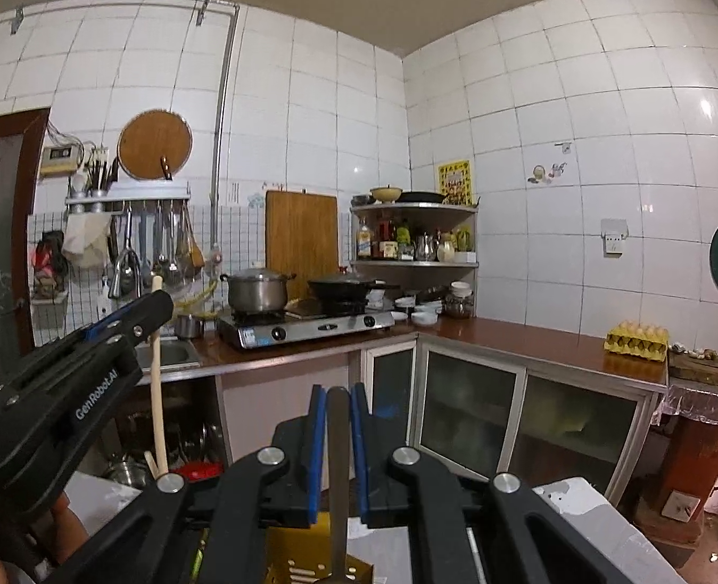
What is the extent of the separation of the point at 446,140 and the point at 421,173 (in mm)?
309

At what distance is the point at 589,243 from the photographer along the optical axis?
132.1 centimetres

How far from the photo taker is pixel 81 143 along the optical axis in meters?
0.979

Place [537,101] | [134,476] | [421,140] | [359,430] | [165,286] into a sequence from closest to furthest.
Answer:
[359,430]
[134,476]
[165,286]
[537,101]
[421,140]

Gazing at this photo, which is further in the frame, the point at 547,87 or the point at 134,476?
the point at 547,87

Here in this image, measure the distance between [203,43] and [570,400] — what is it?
2.396 metres

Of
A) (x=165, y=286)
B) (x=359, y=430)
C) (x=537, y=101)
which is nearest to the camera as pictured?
(x=359, y=430)

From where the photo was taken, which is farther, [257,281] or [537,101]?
[537,101]

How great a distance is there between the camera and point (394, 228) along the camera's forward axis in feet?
6.345

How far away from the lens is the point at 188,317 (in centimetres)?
131.0

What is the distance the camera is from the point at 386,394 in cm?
143.2

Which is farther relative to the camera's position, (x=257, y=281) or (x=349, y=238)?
(x=349, y=238)

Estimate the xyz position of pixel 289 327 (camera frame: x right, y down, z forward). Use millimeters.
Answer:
(-253, 129, 1182)

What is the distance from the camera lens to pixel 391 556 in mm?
285

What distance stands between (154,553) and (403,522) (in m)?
0.055

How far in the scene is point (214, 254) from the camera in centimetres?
139.9

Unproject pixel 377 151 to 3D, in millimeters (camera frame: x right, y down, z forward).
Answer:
(135, -941, 2056)

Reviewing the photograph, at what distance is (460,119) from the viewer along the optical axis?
186.1 cm

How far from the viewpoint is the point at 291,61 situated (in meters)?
1.614

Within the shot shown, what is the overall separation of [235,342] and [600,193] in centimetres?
177.1

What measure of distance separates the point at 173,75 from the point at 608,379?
2.271 meters

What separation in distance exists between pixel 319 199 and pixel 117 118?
3.915 feet

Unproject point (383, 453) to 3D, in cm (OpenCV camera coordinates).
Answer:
(0.7, 4.2, 7.8)
